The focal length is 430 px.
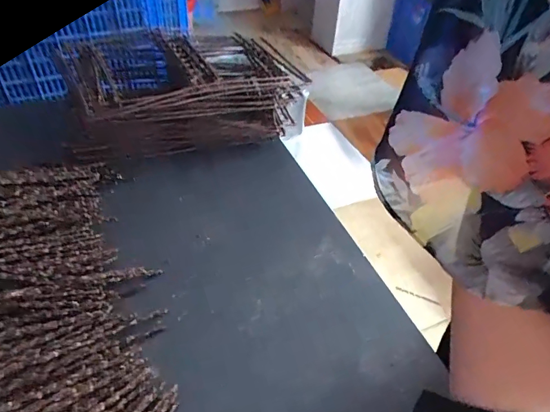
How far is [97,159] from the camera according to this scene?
2.329 feet

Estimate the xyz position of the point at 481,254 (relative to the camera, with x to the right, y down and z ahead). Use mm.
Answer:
(145, 34, 302)

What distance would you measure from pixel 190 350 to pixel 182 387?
41mm

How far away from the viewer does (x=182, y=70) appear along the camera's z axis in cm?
73.1

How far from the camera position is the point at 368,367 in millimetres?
519

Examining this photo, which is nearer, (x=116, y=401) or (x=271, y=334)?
(x=116, y=401)

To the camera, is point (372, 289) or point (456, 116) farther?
point (372, 289)

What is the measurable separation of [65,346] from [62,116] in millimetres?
385

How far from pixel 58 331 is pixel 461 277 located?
428 mm

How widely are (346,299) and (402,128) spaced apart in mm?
334

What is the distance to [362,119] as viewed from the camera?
231.7 centimetres

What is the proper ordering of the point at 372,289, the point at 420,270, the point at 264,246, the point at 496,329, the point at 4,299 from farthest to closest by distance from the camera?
the point at 420,270
the point at 264,246
the point at 372,289
the point at 4,299
the point at 496,329

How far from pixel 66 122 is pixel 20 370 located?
402mm

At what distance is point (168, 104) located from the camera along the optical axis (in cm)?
68.1

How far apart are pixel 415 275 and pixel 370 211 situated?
1.051 feet

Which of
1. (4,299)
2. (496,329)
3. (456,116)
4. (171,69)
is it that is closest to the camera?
(456,116)

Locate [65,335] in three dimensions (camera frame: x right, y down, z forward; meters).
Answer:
(-0.237, 0.146, 0.486)

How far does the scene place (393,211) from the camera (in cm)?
32.5

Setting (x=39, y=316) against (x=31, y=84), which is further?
(x=31, y=84)

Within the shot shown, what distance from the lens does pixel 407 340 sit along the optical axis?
0.54m

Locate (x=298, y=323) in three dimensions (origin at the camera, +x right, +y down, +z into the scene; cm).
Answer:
(3.0, 14.9, 54.3)

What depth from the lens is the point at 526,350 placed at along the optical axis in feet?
1.05

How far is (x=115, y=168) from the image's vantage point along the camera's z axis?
2.402ft
